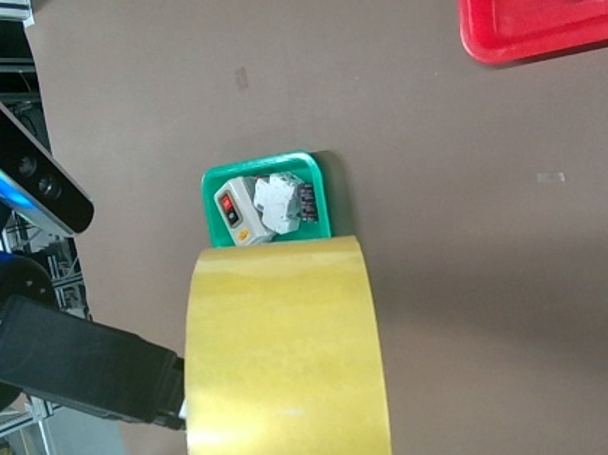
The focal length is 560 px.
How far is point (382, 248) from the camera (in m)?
0.742
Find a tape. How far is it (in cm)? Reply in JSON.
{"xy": [289, 441], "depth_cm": 13.3}
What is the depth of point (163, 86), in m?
0.966
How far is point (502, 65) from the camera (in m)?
0.576
